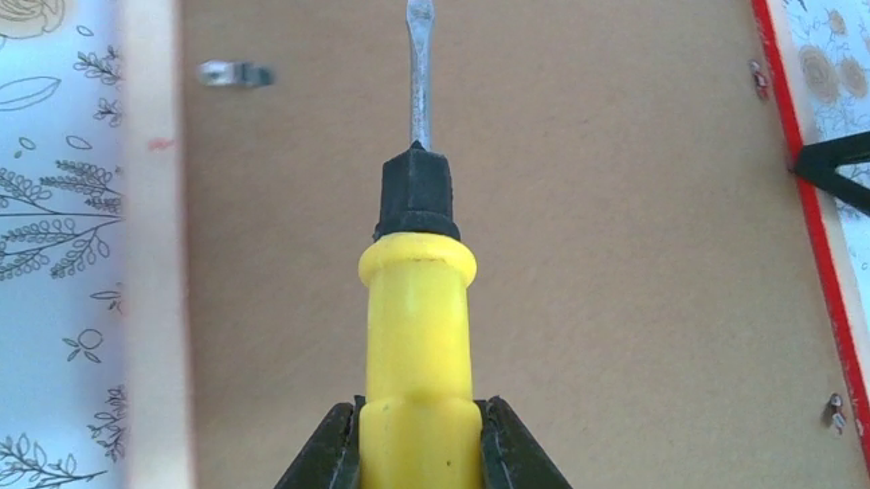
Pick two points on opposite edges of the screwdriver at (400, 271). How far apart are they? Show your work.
Actual size ≈ 1.9 cm
Edges: (359, 271), (475, 271)
Size in the image = 475 - 359 = 116 px
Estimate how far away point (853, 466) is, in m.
0.292
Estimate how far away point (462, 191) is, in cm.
22.7
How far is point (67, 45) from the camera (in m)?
0.178
